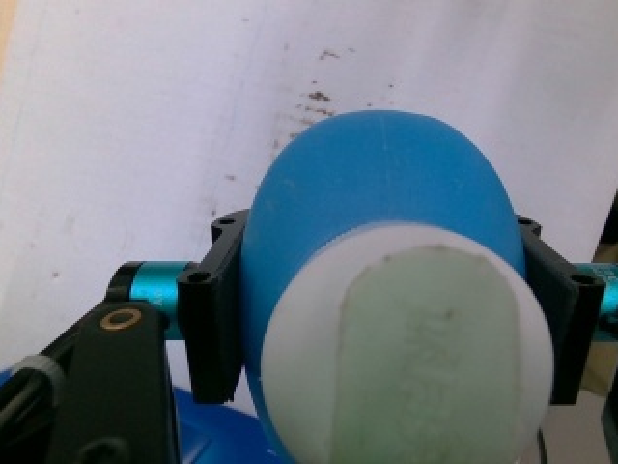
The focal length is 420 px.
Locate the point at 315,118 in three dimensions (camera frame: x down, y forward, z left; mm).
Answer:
(-89, 331, -6)

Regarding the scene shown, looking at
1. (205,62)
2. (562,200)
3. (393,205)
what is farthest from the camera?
(205,62)

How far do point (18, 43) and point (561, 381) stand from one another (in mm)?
449

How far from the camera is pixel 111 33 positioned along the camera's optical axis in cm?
35.2

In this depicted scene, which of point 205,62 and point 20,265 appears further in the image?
point 20,265

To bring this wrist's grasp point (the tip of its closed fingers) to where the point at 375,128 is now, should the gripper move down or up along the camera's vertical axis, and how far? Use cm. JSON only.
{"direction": "up", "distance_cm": 3.0}

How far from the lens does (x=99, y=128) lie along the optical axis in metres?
0.357

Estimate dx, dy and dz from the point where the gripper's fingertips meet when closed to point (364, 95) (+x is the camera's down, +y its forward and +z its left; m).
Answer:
(-0.114, 0.212, -0.027)

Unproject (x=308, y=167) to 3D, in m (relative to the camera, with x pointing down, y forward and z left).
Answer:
(-0.013, 0.087, 0.000)

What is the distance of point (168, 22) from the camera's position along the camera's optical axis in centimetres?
34.4

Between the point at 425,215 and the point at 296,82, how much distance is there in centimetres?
28.2

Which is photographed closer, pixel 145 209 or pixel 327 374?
pixel 327 374

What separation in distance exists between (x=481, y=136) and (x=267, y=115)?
168 millimetres

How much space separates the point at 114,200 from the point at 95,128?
61 millimetres

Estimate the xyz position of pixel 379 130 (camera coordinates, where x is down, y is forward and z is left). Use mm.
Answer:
(-22, 89, -15)

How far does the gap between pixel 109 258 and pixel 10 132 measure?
136mm

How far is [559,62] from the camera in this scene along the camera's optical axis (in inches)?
11.93

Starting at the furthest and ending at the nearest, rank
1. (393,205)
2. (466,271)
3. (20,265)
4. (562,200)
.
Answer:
(20,265) → (562,200) → (393,205) → (466,271)

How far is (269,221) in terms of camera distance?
0.087 meters

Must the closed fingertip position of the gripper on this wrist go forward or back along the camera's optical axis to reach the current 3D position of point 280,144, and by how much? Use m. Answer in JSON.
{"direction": "forward", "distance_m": 0.223}

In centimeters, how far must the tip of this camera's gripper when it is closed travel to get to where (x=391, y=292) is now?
5.6

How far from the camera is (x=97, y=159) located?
0.359 m

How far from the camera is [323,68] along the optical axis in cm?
32.9

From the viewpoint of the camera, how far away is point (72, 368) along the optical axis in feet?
0.208

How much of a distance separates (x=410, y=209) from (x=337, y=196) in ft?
0.046

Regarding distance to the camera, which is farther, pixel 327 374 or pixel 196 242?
pixel 196 242

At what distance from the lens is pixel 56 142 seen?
36.3cm
